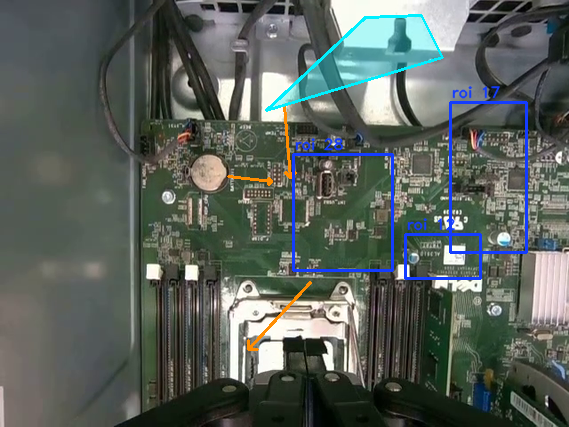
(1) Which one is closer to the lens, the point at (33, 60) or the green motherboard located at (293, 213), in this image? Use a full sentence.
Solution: Looking at the point at (33, 60) and the green motherboard located at (293, 213), the camera sits closer to the point at (33, 60).
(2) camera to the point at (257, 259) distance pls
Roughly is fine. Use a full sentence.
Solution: The estimated depth of the point at (257, 259) from the camera is 21cm.
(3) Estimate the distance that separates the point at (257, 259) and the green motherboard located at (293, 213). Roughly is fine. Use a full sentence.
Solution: The direct distance between the point at (257, 259) and the green motherboard located at (293, 213) works out to 3cm.
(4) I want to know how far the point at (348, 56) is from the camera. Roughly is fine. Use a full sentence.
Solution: Seen from the camera, the point at (348, 56) lies at a depth of 13cm.
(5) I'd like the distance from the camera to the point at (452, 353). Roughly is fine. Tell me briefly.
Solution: The point at (452, 353) appears at a camera distance of 22cm.
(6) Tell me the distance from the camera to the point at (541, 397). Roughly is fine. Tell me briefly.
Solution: The point at (541, 397) sits 17cm from the camera.
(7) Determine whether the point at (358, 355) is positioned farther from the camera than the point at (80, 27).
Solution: yes
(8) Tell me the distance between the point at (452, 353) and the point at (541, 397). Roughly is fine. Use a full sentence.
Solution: The estimated distance from the point at (541, 397) to the point at (452, 353) is 5cm.
